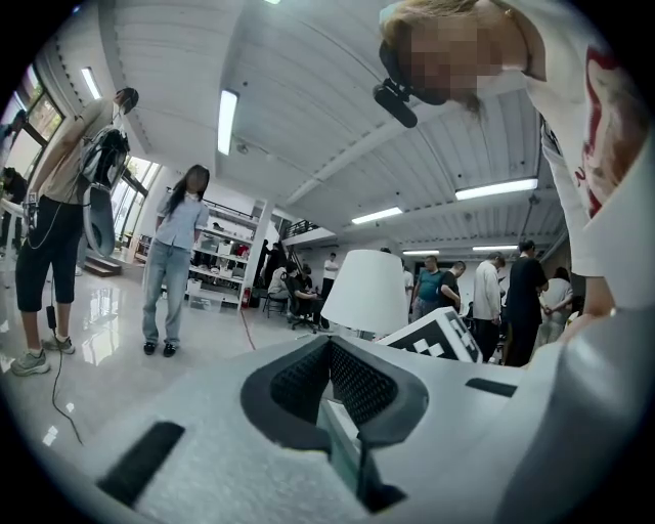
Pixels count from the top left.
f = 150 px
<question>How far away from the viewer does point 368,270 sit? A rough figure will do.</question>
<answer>0.3 meters</answer>
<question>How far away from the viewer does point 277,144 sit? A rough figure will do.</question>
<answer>2.2 meters</answer>
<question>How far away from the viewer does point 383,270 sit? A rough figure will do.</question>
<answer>0.3 meters</answer>
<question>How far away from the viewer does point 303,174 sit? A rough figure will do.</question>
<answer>3.0 meters</answer>
